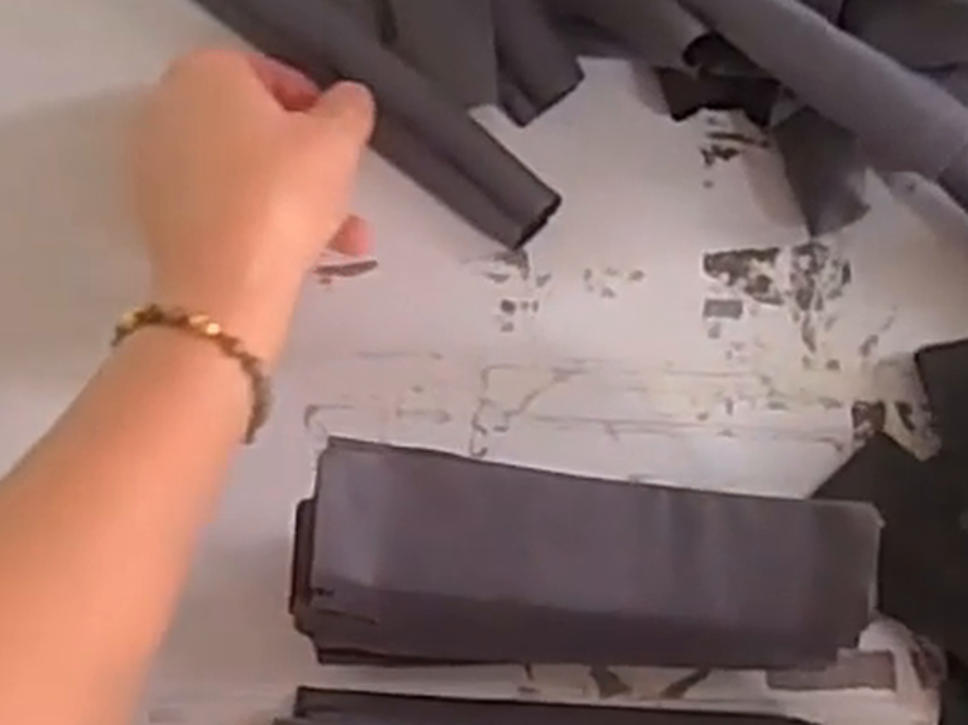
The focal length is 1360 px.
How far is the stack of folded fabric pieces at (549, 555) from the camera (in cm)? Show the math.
Edges: (294, 544), (877, 595)
Real size ≈ 20.5 cm
Size in the image = √((877 − 294)² + (595 − 544)²) = 585 px
Distance = focal length × real size ÷ size in the image = 1360 × 20.5 ÷ 585 = 47.7 cm
